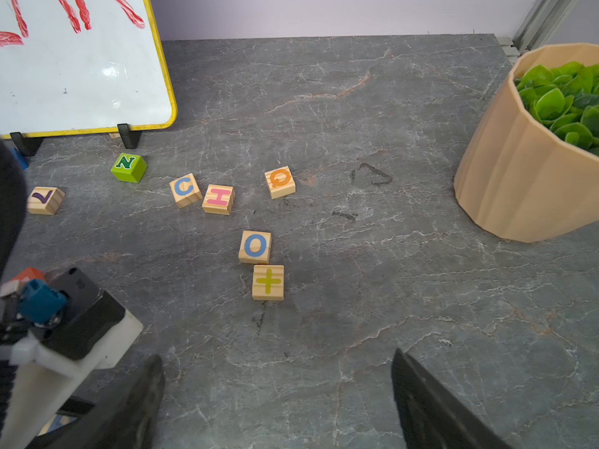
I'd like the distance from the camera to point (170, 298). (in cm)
25.8 cm.

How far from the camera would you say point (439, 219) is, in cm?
30.9 cm.

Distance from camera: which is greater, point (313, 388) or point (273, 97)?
Point (273, 97).

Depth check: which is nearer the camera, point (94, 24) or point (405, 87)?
Point (94, 24).

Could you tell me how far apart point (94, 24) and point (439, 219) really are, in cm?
43.5 cm.

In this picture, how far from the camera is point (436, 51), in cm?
46.4 cm.

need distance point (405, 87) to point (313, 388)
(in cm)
40.6 cm.

